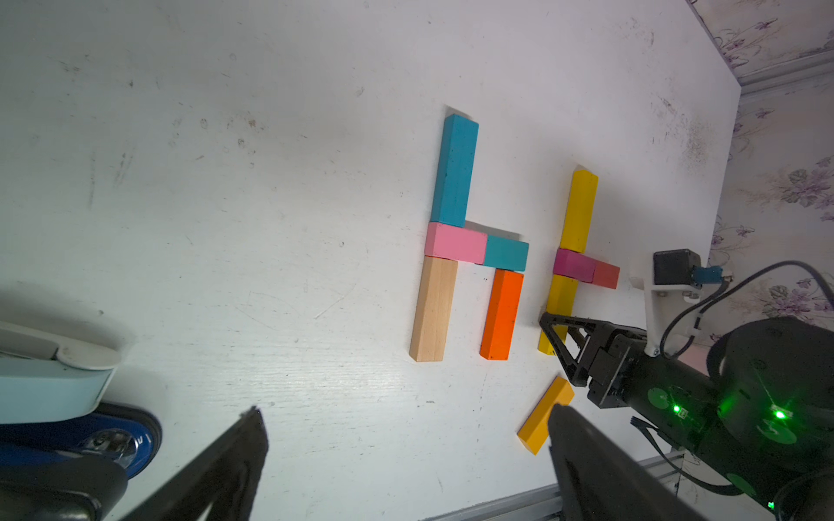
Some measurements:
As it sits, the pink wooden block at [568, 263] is 0.6 inches tall.
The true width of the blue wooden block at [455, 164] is 1.2 inches.
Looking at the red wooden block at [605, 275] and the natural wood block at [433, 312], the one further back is the red wooden block.
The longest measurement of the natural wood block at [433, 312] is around 3.5 inches.
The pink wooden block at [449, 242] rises 0.6 inches from the table.
